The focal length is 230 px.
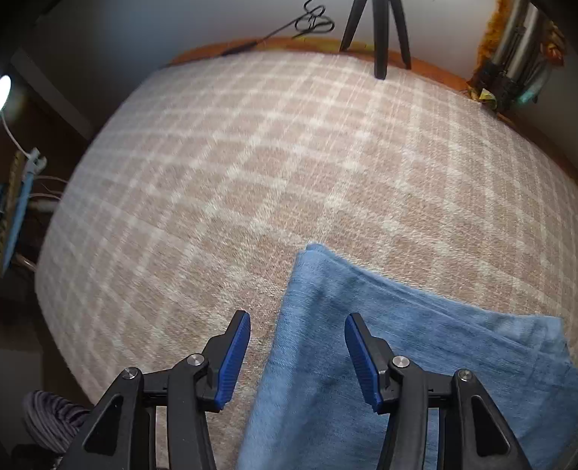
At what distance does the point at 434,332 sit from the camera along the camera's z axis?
0.416ft

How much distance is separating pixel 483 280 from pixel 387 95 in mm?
219

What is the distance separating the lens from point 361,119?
206 millimetres

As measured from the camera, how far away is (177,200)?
20.4cm

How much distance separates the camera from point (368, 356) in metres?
0.08

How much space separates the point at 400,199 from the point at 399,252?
0.04 metres

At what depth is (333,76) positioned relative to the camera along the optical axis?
0.24m

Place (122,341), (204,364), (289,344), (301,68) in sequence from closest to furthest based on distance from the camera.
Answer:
(204,364)
(289,344)
(122,341)
(301,68)

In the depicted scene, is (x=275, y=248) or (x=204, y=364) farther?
(x=275, y=248)

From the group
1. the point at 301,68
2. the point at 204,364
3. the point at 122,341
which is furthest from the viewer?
the point at 301,68

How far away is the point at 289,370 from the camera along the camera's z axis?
13.2 cm

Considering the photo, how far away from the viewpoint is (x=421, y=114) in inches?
7.99

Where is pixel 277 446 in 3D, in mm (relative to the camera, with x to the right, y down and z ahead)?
(-9, 147, 112)

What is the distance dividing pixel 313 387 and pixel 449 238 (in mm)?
153

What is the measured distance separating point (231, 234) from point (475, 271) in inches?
8.00

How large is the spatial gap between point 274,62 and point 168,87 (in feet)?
0.63

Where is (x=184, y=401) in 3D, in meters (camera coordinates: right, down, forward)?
(-0.033, 0.050, 0.052)

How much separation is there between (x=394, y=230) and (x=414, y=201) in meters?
0.03

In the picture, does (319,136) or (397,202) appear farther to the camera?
(319,136)

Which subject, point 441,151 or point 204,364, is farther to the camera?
point 441,151

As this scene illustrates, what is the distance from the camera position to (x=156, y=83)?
33.2cm

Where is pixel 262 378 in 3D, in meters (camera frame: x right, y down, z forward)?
(-0.018, 0.094, 0.132)

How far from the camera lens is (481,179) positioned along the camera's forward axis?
169 millimetres
